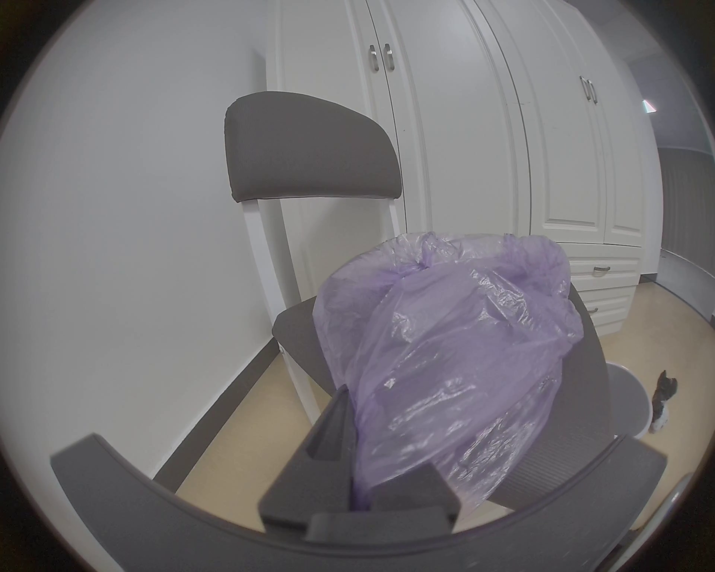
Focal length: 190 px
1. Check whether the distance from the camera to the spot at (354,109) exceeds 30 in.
no
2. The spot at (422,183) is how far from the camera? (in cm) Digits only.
49.0
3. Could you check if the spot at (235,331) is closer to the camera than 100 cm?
yes
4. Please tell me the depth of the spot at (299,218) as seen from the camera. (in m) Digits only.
0.599
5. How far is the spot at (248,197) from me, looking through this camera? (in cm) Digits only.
23.3
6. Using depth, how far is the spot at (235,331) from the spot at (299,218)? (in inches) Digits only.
18.7
